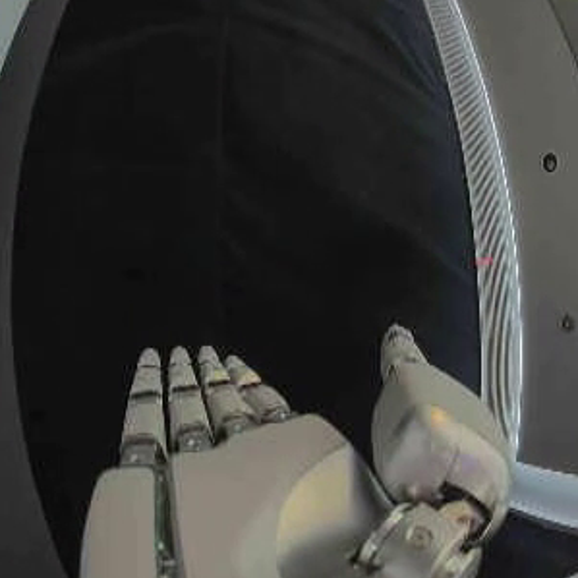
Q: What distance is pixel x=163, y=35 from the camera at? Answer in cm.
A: Roughly 58.2 centimetres.
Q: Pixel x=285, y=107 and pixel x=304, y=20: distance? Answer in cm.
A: Roughly 42.0 centimetres.
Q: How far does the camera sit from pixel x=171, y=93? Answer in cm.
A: Roughly 58.8 centimetres.
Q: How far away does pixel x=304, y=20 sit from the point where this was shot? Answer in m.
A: Roughly 0.816 metres.
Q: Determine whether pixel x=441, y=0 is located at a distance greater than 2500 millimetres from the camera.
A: No.
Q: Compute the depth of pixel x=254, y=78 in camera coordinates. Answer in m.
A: Roughly 0.709 metres.
